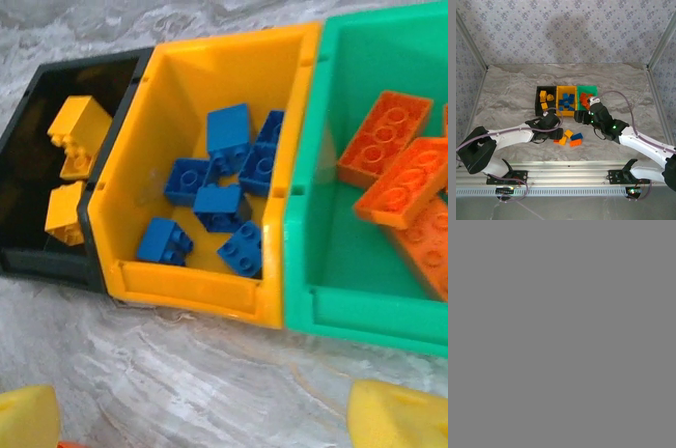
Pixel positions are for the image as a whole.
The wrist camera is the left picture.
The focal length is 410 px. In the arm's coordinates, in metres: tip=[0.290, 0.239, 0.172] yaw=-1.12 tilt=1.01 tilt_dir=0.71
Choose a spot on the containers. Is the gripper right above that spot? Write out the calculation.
Containers: pixel (195, 294)
Where the gripper would land: (315, 443)
Offset right in the picture ~ -0.052 m
Offset up in the picture ~ 0.082 m
Picture right, in the arm's axes = (cos(yaw), sin(yaw)) = (cos(-1.12), sin(-1.12)) = (0.436, -0.900)
Picture up, in the arm's axes = (-sin(yaw), cos(yaw)) = (0.900, 0.436)
Move = offset right * picture right + offset up * picture up = -0.052 * (0.436, -0.900) + 0.082 * (0.900, 0.436) = (0.051, 0.083) m
Target = tip + move = (0.290, 0.239) + (0.051, 0.083) = (0.341, 0.322) m
Length of the move = sqrt(0.051**2 + 0.083**2) = 0.097 m
Lined up (within 0.02 m)? 0.097 >= 0.02, so no
